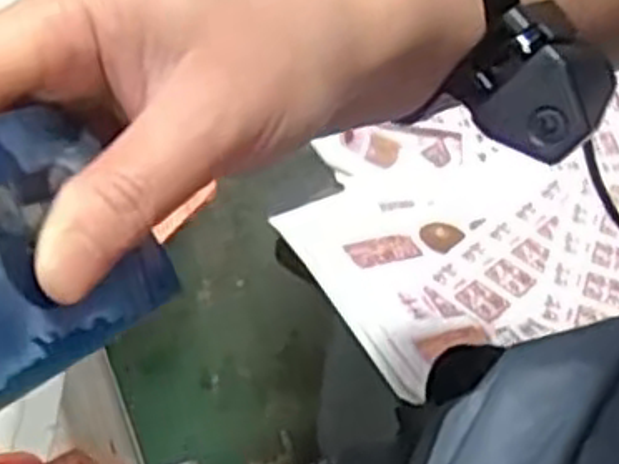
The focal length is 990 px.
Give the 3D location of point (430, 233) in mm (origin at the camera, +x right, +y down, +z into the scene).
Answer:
(92, 1, 779)

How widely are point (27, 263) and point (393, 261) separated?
540mm

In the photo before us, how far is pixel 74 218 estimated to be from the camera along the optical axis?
21.8 centimetres

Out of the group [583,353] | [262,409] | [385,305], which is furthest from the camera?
[262,409]

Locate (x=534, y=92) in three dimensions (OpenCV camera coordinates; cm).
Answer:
(6.8, -4.3, 30.9)

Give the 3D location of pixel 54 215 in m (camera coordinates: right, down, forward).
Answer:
(-0.057, -0.004, 0.218)

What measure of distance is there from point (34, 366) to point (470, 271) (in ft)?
1.854

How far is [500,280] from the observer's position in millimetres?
751

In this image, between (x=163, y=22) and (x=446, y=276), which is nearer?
(x=163, y=22)

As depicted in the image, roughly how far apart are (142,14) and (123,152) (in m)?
0.034

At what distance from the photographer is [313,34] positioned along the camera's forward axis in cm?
25.6

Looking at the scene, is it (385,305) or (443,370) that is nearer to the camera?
(443,370)

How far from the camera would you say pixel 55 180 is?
0.233 meters

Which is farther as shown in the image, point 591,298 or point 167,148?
point 591,298

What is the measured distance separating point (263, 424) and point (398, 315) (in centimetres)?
54.4

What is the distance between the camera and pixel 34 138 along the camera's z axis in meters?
0.229

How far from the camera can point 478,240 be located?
2.554 feet

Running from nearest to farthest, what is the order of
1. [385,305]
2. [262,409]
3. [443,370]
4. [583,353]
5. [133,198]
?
[133,198] → [583,353] → [443,370] → [385,305] → [262,409]

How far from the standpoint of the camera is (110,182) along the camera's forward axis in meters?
0.224

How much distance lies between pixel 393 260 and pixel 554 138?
0.440m

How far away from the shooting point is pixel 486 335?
0.705 meters

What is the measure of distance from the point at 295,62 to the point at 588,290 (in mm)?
557

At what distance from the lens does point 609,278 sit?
0.768 m
